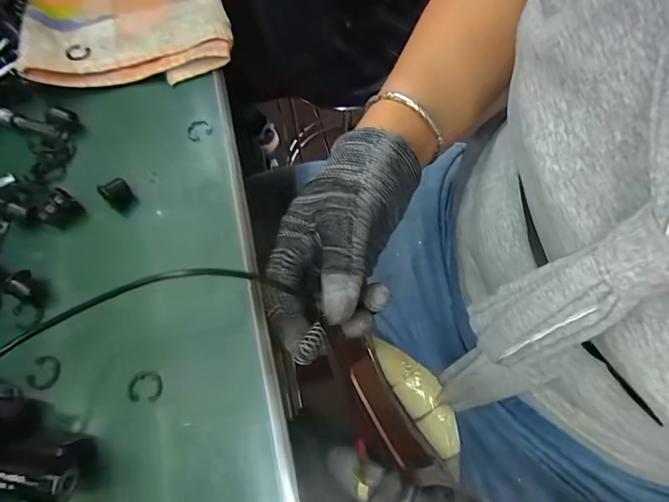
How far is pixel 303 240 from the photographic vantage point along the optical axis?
0.845 feet

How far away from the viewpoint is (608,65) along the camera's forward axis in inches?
5.48

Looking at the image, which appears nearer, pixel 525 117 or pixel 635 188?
pixel 635 188

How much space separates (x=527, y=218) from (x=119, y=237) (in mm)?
278

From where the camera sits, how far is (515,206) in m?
0.276

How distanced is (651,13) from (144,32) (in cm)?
34.9

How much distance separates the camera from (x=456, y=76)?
30.6 cm

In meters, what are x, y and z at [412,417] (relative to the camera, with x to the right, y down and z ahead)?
(0.092, 0.196, 0.489)

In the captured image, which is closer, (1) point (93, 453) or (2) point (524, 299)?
(2) point (524, 299)

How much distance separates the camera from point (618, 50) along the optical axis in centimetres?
13.6

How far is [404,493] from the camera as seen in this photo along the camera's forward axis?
238 mm

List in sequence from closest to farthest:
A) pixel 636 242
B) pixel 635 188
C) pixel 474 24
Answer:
1. pixel 636 242
2. pixel 635 188
3. pixel 474 24

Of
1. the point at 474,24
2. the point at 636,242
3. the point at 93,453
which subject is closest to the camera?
the point at 636,242

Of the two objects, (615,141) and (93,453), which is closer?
(615,141)

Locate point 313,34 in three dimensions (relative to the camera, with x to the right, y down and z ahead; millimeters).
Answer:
(-26, -277, 531)

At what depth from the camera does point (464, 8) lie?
307 mm

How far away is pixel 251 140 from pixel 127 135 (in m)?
0.669

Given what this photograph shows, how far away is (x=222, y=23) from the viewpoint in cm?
34.1

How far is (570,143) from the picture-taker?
0.159 meters

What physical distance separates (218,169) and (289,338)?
0.448 ft

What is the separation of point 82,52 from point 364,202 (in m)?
0.277

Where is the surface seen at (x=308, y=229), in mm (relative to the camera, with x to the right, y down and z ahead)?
(-16, -14, 257)

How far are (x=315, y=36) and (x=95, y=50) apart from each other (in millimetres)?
282
